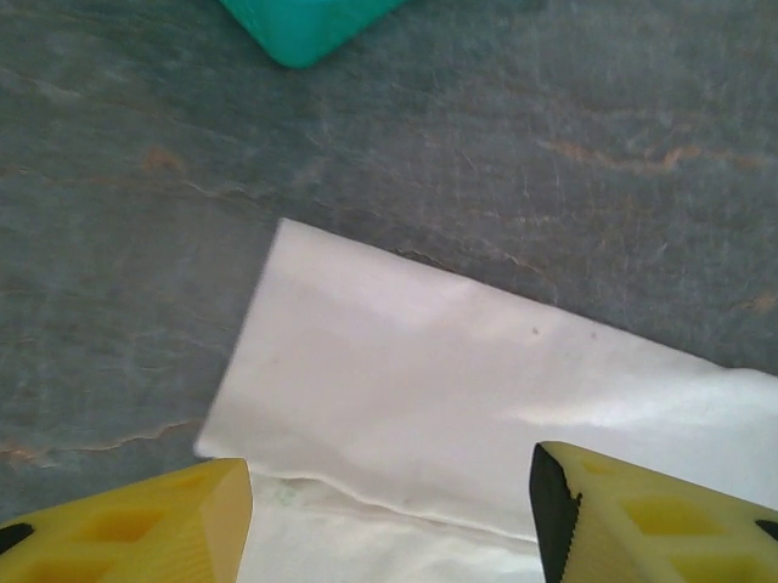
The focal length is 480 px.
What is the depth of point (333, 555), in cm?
22.7
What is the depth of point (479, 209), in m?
0.28
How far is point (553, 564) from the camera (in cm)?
8.3
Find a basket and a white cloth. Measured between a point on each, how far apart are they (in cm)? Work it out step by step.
Basket: at (298, 30), depth ≈ 22.3 cm
White cloth: at (390, 379), depth ≈ 24.8 cm
Offset in the image plane ≈ 17.4 cm
Depth offset = 24.8 - 22.3 = 2.5 cm
Distance = sqrt(offset in the image plane^2 + depth offset^2) = sqrt(17.4^2 + 2.5^2) = 17.6 cm
